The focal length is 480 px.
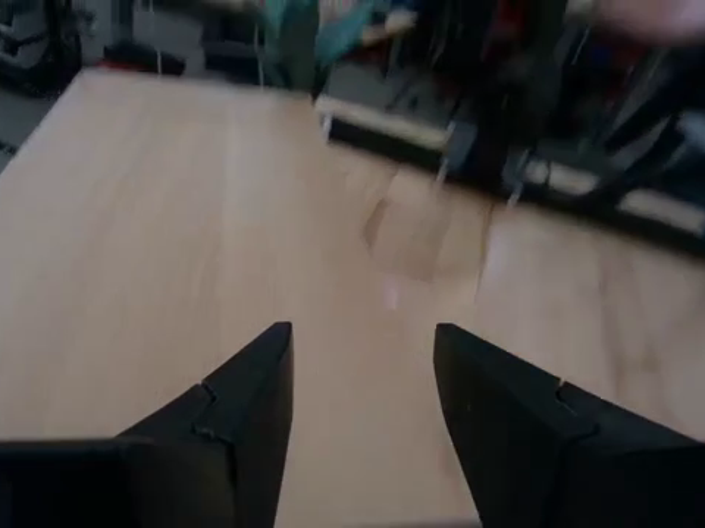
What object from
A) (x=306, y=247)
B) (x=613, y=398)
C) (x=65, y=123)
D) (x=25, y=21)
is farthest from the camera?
(x=25, y=21)

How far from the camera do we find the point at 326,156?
1.141 ft

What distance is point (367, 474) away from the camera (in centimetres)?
15.6

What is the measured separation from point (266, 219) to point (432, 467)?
0.160 metres

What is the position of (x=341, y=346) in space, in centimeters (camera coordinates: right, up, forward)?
(-0.5, -3.5, 20.0)

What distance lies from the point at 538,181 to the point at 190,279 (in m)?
0.636

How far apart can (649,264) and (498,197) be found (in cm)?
21.3

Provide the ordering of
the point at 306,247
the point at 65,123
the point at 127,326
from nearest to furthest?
the point at 127,326 → the point at 306,247 → the point at 65,123

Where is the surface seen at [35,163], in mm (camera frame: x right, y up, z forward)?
(-185, 59, 265)

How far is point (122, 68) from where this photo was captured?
2.491 metres

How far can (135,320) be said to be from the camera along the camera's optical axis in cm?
18.8

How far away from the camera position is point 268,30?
1.705 feet

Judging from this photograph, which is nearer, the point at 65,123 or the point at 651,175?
the point at 65,123

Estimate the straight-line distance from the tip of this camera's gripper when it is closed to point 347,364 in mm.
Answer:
85

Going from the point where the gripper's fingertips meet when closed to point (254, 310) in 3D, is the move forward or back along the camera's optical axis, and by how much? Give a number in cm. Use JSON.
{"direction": "forward", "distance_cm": 9.7}

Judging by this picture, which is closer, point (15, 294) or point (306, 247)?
point (15, 294)

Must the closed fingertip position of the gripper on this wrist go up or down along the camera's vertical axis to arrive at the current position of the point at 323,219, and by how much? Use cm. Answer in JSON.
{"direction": "up", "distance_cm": 4.6}

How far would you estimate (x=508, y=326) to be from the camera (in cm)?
48.1

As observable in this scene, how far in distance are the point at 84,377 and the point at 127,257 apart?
7.1 centimetres

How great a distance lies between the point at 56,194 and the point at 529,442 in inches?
10.33

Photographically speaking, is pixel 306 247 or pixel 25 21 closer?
pixel 306 247

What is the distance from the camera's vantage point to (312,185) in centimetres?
30.9

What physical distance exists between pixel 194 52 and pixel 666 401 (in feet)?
9.892

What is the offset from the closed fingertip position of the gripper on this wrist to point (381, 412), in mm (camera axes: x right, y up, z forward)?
(7, -35, 67)

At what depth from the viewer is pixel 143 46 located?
100.33 inches

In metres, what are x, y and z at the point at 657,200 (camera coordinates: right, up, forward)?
(0.467, 0.098, 0.758)

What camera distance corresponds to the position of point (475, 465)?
0.281 feet
